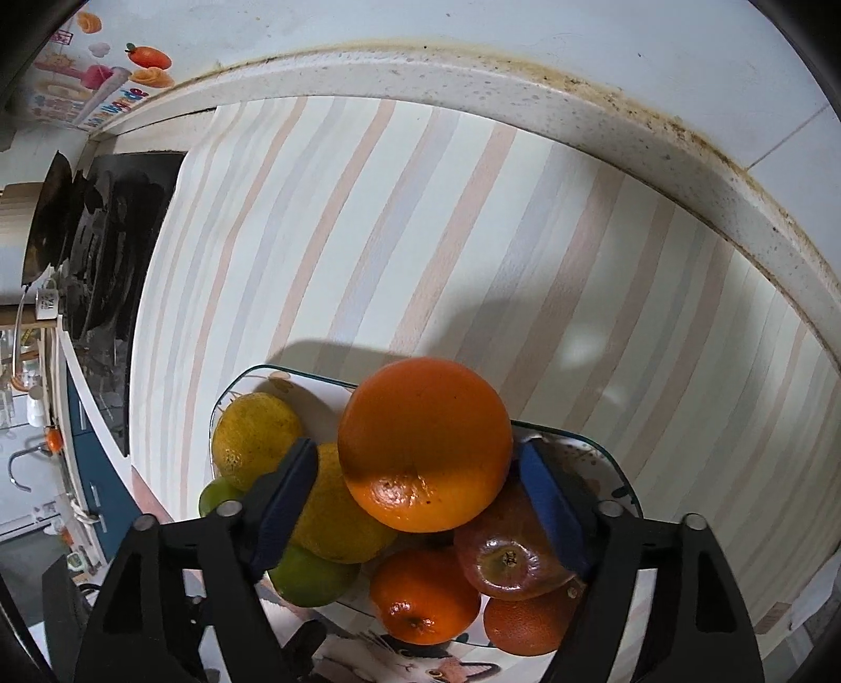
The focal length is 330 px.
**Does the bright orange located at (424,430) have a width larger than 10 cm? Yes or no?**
no

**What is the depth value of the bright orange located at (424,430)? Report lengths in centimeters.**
The image puts the bright orange located at (424,430) at a depth of 9.3 cm.

